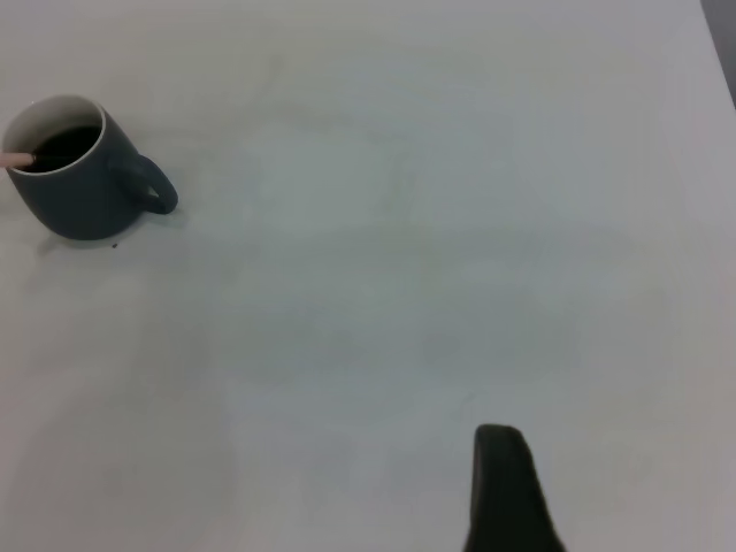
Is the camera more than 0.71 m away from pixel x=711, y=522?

no

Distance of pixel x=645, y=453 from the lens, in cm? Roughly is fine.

around 46 cm

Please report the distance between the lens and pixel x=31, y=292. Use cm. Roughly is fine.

around 54 cm

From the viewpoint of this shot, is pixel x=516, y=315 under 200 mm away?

no

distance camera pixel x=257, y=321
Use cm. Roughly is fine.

around 52 cm

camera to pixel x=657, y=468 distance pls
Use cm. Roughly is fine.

around 46 cm

